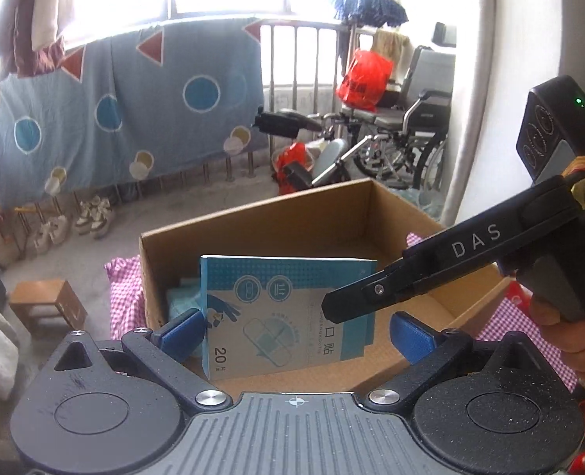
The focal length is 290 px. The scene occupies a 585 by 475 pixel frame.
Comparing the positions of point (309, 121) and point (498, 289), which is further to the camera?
point (309, 121)

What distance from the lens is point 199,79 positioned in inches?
55.17

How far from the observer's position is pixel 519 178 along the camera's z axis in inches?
31.23

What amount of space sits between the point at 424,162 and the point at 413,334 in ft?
4.419

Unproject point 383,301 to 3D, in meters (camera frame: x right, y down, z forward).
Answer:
(0.041, 0.029, 0.125)

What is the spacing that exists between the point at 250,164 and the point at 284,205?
1.539 metres

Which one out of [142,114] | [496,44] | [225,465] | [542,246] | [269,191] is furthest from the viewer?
[269,191]

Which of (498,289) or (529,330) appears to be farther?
(529,330)

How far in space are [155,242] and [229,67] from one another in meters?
1.460

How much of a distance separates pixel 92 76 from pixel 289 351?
1715 millimetres

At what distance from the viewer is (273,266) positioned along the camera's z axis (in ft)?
0.500

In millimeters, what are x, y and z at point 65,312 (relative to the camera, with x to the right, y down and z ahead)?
(-816, 262, 791)

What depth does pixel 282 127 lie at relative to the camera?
129.6 centimetres

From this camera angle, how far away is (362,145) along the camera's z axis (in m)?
1.140

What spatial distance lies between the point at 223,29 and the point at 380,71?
874mm

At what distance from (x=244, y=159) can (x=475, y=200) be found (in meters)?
1.386

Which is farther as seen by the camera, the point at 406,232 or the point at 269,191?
the point at 269,191

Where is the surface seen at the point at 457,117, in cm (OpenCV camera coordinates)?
(68.4, -50.6, 100.9)

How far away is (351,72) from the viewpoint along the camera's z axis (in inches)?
50.79

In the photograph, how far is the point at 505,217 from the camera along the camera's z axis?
0.100 meters

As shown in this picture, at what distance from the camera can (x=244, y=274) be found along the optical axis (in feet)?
0.481

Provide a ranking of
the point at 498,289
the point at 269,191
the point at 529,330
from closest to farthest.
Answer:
the point at 498,289 → the point at 529,330 → the point at 269,191

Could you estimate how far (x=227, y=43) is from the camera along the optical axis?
1341 mm
